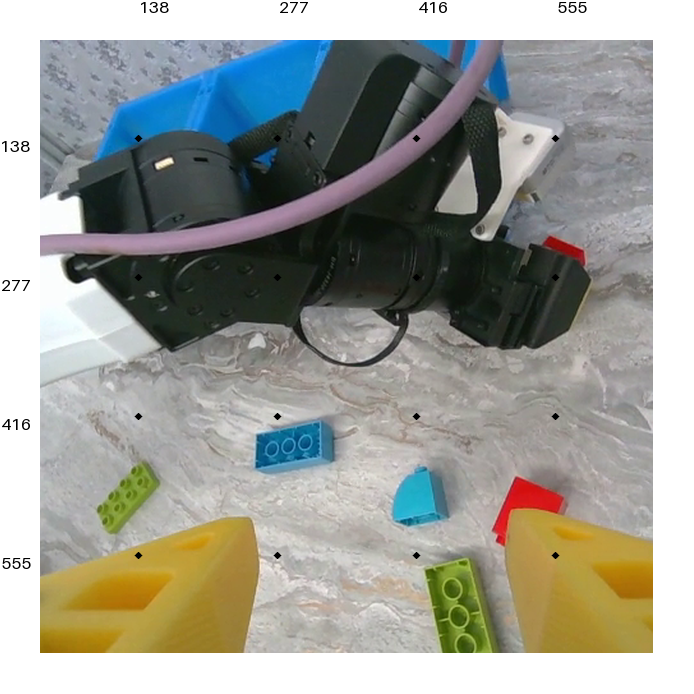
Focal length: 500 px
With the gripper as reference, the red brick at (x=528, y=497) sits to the right.
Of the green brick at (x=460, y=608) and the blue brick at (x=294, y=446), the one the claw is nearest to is the green brick.
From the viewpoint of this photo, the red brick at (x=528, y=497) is 31 cm away.
